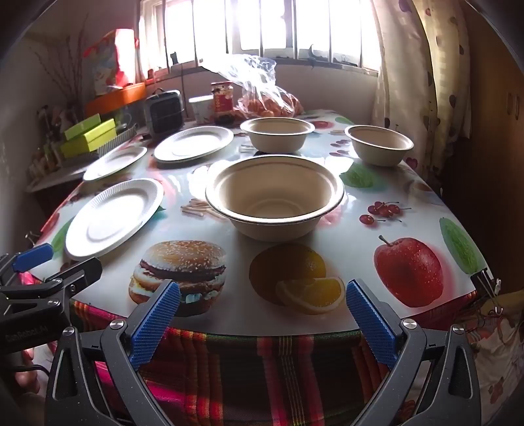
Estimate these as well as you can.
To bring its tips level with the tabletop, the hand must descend 3 cm.
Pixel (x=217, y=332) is 0 cm above the tabletop.
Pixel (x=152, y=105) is 11 cm above the tabletop.
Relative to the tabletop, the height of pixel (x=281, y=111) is 3 cm.
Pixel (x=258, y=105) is 5 cm above the tabletop.
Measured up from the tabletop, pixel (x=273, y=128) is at 3 cm.
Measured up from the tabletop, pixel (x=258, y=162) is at 4 cm.
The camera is 14 cm above the tabletop.
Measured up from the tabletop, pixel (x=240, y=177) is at 3 cm.
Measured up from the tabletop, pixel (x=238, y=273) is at 0 cm.
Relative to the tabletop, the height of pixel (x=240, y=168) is 4 cm.
